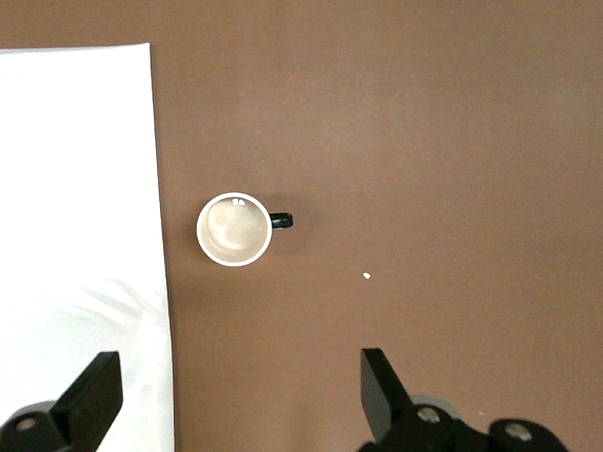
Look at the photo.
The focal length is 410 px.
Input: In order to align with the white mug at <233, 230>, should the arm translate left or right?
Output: left
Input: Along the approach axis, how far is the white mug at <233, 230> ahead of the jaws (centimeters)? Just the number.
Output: 44.1
